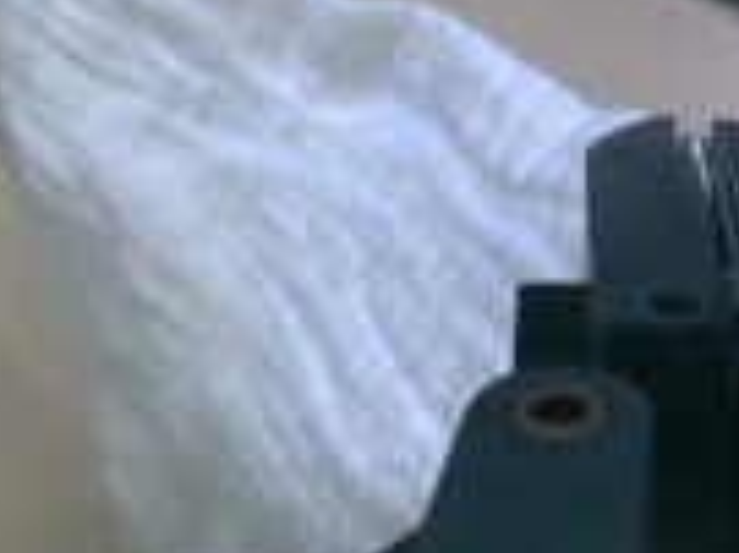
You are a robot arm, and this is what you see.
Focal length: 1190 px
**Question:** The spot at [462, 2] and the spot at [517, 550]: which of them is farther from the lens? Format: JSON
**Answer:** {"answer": "spot at [462, 2]"}

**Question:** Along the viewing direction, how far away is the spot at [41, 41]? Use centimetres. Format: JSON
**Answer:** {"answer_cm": 26.1}

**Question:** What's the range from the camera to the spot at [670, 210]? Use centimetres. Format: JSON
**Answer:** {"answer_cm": 9.1}

